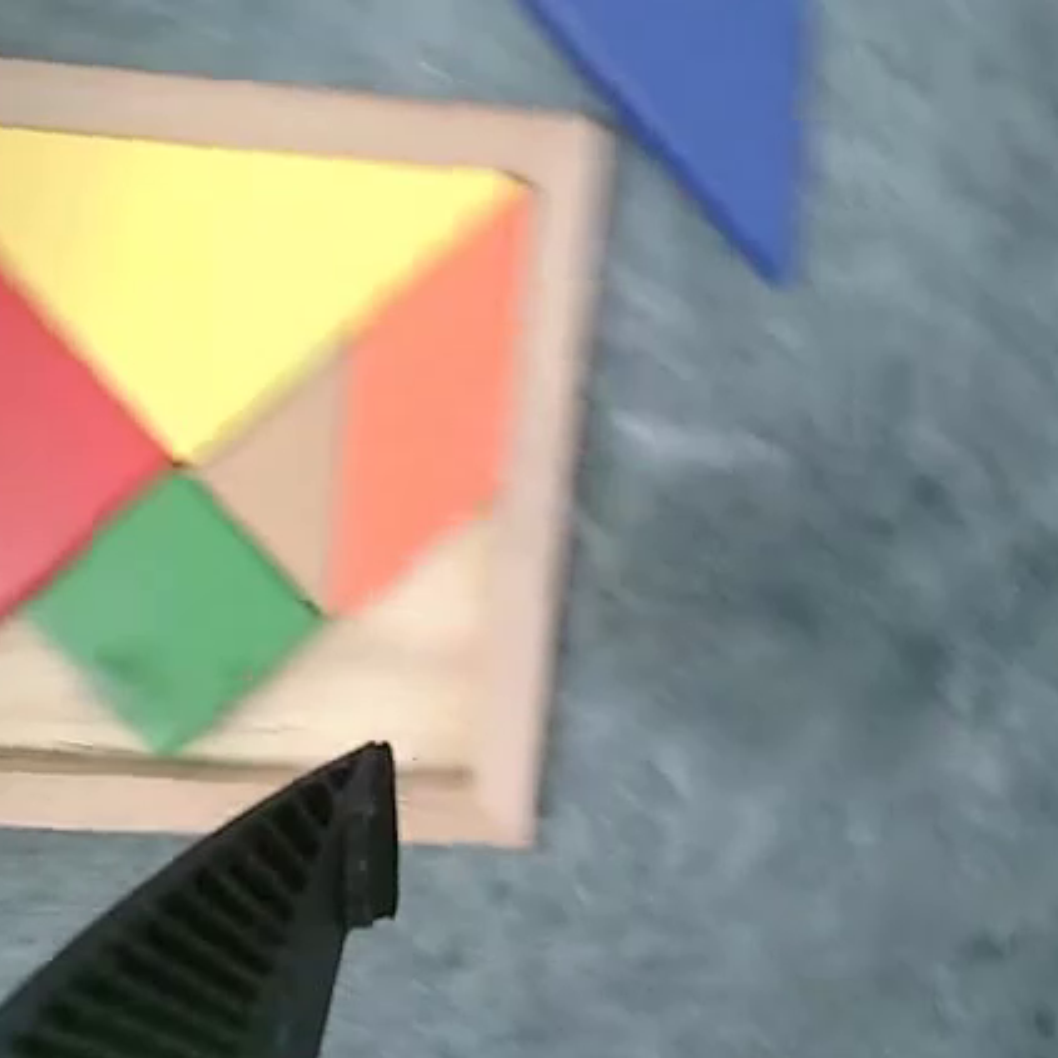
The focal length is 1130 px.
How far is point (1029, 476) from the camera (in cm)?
20.3
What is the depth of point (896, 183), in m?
0.20
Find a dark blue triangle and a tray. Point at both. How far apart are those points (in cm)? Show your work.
Dark blue triangle: at (704, 86), depth ≈ 18.7 cm
Tray: at (536, 501), depth ≈ 19.2 cm
Offset in the image plane ≈ 7.3 cm
Depth offset = 19.2 - 18.7 = 0.5 cm
Total distance = √(offset in the image plane² + depth offset²) = √(7.3² + 0.5²) = 7.3 cm
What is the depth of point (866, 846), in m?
0.21
